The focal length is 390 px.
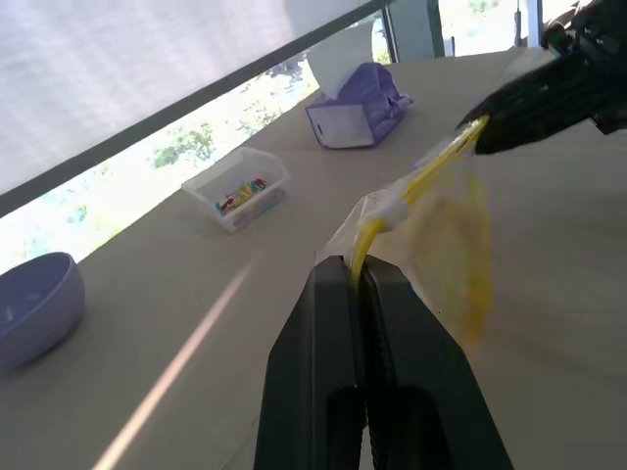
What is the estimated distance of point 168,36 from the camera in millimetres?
720

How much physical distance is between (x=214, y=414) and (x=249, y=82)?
0.77 metres

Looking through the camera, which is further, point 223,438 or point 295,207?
point 295,207

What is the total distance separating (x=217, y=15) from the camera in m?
0.77

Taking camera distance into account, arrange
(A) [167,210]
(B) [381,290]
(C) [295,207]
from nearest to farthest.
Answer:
1. (B) [381,290]
2. (C) [295,207]
3. (A) [167,210]

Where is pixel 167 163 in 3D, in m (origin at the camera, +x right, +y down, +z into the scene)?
(-0.300, -0.160, 0.797)

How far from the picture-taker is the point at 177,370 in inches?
12.14

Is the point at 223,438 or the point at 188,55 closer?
the point at 223,438

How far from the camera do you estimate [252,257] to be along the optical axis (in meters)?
0.40

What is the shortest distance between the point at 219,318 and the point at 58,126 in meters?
0.54

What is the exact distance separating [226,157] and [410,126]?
24.7cm

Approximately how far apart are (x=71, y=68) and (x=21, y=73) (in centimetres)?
7.1

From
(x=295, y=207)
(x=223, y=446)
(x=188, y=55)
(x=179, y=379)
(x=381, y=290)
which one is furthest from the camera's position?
(x=188, y=55)

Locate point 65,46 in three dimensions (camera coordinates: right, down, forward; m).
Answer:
(-0.403, -0.318, 0.625)

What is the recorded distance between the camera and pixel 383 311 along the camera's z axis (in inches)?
2.76

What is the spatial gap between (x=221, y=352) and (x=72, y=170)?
0.56 metres

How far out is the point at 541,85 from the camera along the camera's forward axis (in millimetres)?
198

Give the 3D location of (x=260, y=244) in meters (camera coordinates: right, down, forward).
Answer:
(-0.055, 0.004, 0.412)

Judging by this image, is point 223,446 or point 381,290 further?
point 223,446

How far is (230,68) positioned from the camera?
0.82 meters

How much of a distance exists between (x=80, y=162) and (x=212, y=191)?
0.35m

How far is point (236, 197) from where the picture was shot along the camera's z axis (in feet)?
1.60

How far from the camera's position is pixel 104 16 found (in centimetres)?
64.6
